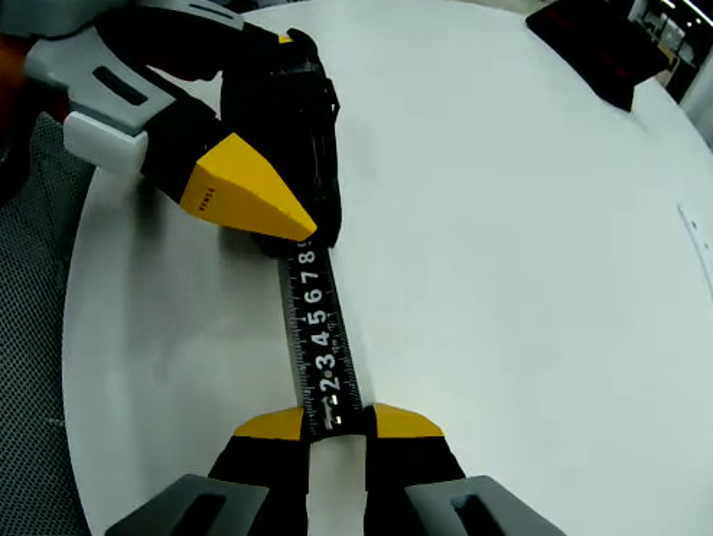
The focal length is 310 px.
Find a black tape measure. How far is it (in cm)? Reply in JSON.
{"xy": [321, 353], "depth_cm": 11.5}
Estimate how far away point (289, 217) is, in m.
0.11
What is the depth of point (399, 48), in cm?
26.5
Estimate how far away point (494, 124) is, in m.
0.21
